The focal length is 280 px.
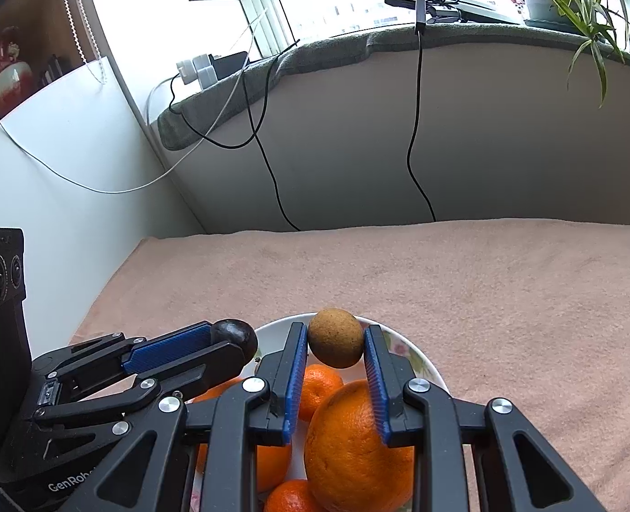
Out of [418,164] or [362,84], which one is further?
[418,164]

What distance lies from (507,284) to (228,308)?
0.859ft

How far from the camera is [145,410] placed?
78mm

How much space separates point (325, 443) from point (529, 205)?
420mm

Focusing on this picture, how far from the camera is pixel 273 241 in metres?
0.328

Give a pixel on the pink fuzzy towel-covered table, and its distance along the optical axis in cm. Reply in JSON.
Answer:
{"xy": [511, 302], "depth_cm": 17.3}

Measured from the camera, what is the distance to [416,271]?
0.751 ft

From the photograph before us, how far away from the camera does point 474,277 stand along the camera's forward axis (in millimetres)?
202

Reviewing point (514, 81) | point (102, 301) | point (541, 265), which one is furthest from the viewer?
point (102, 301)

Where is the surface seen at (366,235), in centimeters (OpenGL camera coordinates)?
(5.3, 2.1, -28.4)

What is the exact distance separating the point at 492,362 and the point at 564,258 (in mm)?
128

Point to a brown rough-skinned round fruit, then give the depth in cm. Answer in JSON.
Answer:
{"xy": [335, 343], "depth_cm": 10.9}

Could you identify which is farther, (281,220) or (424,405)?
(281,220)

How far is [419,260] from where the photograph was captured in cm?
23.5

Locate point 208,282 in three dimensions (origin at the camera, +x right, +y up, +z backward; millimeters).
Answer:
(-127, -30, -315)

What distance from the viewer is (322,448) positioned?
95 mm

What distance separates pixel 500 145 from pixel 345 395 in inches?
13.96

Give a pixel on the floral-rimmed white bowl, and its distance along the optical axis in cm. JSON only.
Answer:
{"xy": [425, 361], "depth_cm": 14.1}

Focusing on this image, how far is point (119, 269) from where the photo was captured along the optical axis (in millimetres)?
435

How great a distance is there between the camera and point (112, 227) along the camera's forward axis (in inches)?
16.68
